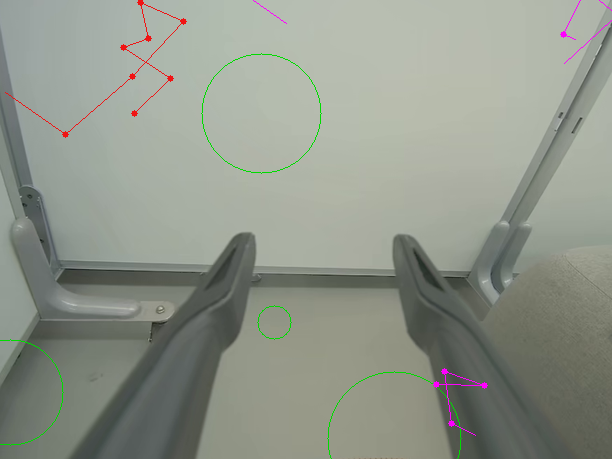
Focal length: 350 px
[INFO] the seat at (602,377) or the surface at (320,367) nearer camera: The seat at (602,377).
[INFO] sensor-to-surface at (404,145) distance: 26.1 inches.
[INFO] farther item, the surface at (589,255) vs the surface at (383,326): The surface at (383,326).
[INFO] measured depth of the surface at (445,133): 26.1 inches.
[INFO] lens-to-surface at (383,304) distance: 33.4 inches.
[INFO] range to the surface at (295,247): 29.8 inches.
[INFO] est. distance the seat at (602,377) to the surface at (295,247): 21.7 inches.
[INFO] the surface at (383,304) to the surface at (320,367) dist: 10.0 inches.
